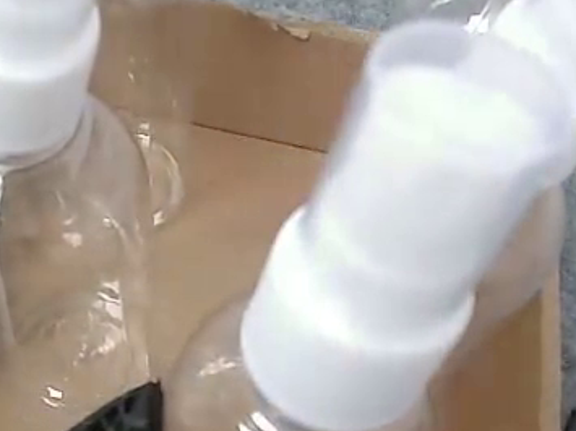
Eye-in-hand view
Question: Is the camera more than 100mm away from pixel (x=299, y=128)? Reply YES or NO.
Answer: YES

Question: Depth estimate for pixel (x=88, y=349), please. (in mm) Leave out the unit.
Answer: 201

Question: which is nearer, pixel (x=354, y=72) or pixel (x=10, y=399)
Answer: pixel (x=10, y=399)

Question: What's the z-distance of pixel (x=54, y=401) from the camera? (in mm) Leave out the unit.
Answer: 192

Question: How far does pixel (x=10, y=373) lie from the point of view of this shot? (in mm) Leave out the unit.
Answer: 194

